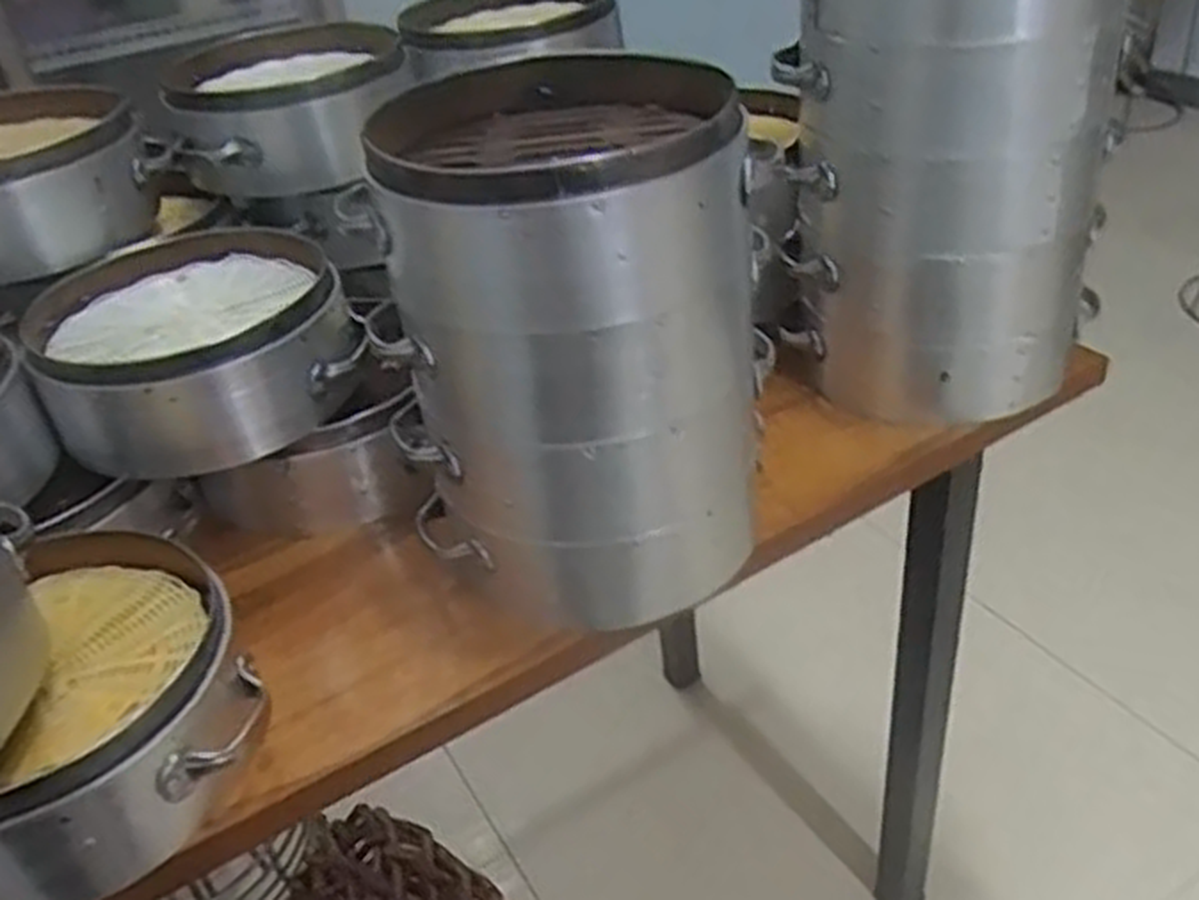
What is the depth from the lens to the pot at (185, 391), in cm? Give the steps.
Edge pixels: (22, 353), (364, 353)
Actual span parallel to the image plane ≈ 22.2 cm
Span in the image = 364 - 22 = 342 px
Focal length ≈ 1050 px
Depth = focal length * actual span / span in the image = 1050 * 22.2 / 342 = 68.2 cm
